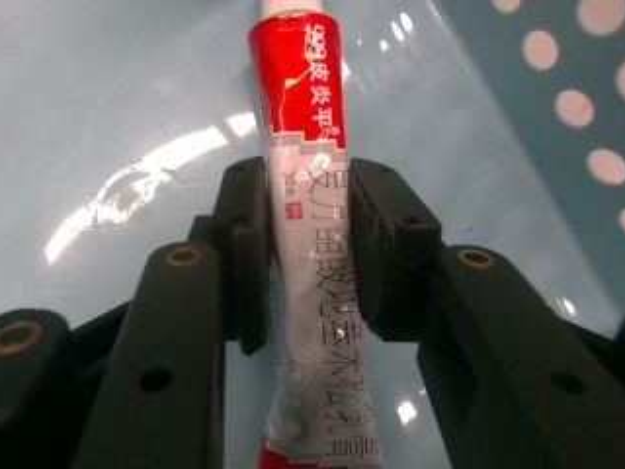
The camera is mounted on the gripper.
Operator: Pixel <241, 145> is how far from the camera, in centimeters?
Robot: 10.9cm
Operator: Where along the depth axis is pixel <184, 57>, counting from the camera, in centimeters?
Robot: 10.7cm
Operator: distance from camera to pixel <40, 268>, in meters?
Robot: 0.102m
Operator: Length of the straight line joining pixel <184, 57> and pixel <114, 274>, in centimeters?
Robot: 5.9cm
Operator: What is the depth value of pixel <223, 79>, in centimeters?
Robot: 10.8cm
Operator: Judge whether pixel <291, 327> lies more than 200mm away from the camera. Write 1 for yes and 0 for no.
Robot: 0
